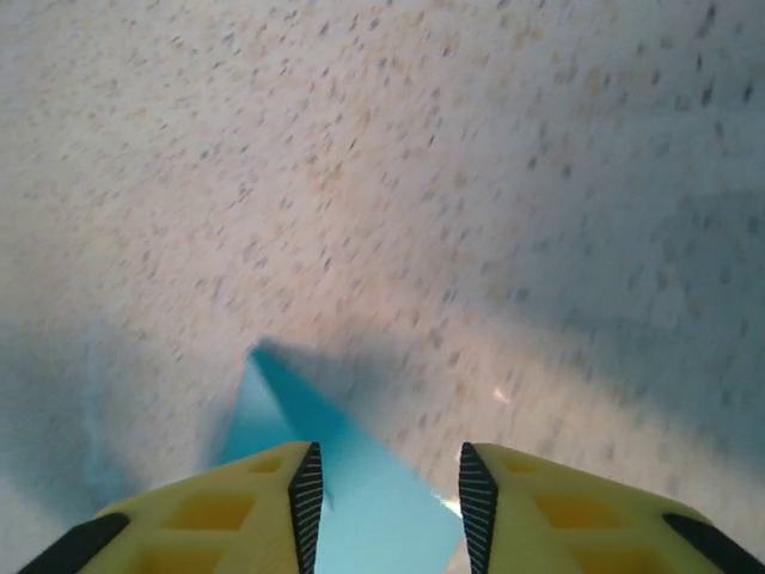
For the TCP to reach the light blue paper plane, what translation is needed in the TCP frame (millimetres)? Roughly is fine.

Approximately 1 millimetre left, 60 millimetres down and 32 millimetres forward.

